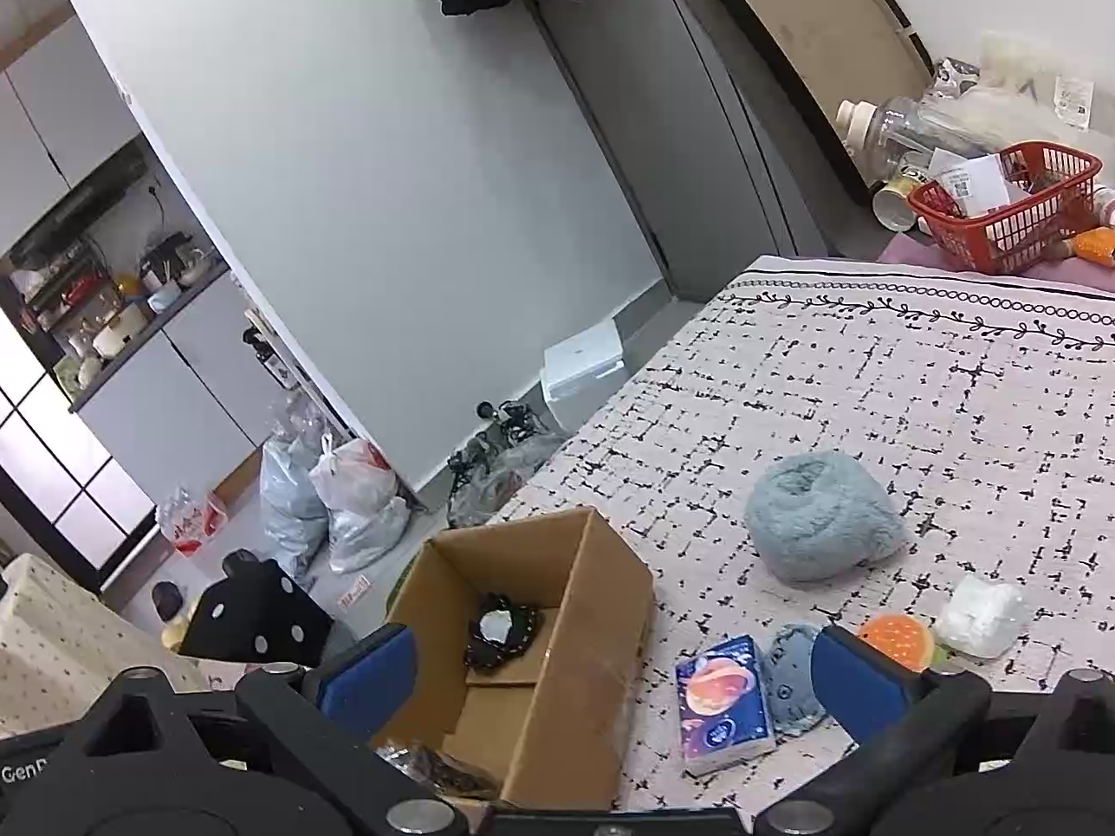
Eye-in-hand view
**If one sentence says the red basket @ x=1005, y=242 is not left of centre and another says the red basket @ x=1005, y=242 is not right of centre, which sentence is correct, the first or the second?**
the first

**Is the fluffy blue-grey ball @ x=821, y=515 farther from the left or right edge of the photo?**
left

